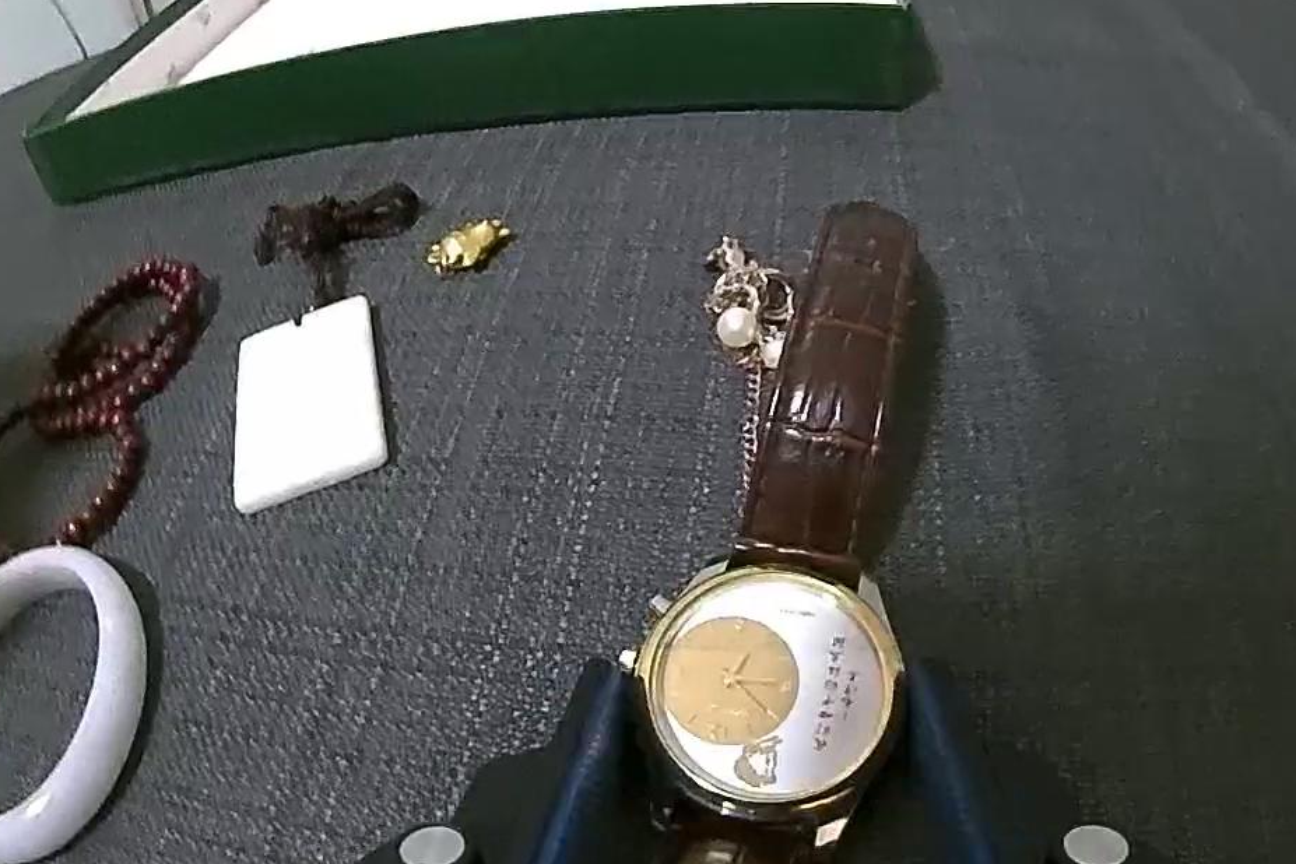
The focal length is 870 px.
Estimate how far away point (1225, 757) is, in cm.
12.0
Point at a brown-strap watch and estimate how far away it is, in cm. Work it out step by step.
Position in the image: (771, 670)
Edges: (637, 683), (873, 769)
Span in pixels = sqrt((873 - 637)^2 + (769 - 683)^2) = 251 px
Actual span: about 3.4 cm
Distance = focal length * actual span / span in pixels = 870 * 3.4 / 251 = 11.8 cm
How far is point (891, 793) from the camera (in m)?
0.12
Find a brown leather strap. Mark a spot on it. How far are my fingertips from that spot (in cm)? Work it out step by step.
Where the fingertips would meet: pixel (779, 711), depth: about 12.9 cm
Brown leather strap: pixel (810, 512), depth: about 13.1 cm
Forward = object depth - fingertip depth = 13.1 - 12.9 = 0.2 cm
Right of the fingertips: about 0.5 cm
Down from the fingertips: about -3.1 cm
Straight-line distance = sqrt(forward^2 + right^2 + down^2) = sqrt(0.2^2 + 0.5^2 + (-3.1)^2) = 3.1 cm
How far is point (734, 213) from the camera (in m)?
0.21
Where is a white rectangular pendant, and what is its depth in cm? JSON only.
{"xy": [313, 424], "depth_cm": 16.1}
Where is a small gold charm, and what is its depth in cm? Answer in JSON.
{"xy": [469, 248], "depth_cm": 19.7}
